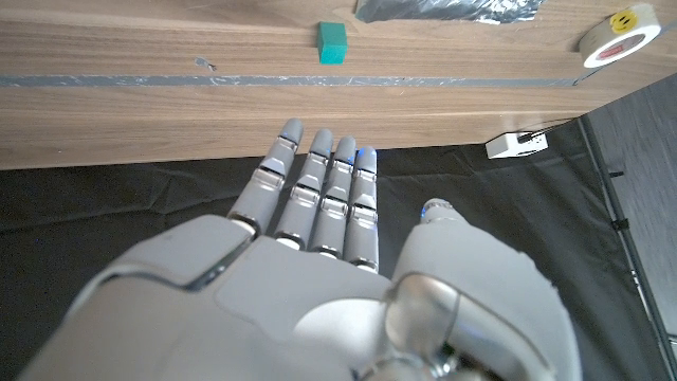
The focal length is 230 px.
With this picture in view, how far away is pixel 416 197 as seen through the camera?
60.7 centimetres

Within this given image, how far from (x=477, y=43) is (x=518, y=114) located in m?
0.325

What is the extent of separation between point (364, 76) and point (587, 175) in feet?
2.506

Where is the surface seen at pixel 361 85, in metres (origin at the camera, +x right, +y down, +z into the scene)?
(0.027, -0.156, 0.348)

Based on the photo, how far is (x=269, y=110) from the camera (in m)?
0.376

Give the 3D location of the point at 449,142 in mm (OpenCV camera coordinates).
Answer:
(288, -142, 638)

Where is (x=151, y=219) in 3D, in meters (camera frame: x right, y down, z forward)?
(-0.400, 0.040, 0.492)

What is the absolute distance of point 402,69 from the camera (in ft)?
1.072

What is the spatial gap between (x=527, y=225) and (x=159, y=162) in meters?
0.940

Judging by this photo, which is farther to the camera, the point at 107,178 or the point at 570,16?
the point at 107,178

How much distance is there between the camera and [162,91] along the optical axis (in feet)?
0.988

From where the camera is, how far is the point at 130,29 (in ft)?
0.717

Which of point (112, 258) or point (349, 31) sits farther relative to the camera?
point (112, 258)

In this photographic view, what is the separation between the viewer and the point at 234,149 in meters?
0.493

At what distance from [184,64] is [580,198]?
3.153 ft

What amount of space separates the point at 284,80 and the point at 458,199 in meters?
0.540

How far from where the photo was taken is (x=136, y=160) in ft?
1.579

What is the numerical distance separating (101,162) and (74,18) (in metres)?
0.373

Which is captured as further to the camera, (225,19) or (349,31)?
(349,31)

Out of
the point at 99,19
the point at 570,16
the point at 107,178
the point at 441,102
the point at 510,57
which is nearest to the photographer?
the point at 99,19

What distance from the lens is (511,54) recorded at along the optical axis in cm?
33.0

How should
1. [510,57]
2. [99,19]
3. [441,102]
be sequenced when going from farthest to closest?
[441,102]
[510,57]
[99,19]

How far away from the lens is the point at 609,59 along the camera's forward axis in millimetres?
327
